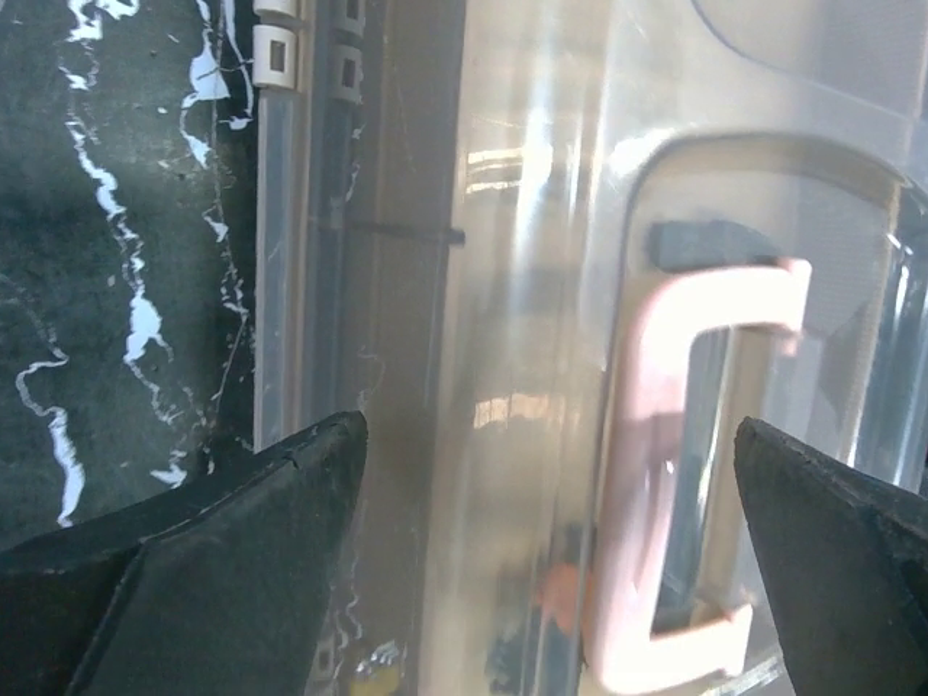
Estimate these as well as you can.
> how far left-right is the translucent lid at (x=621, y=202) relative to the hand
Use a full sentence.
The side-to-side move that centers the gripper on the translucent lid at (x=621, y=202) is 0.017 meters right.
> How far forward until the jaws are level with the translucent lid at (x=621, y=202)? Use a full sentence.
Along the tool axis, the translucent lid at (x=621, y=202) sits beyond the tool tip by 0.038 meters.
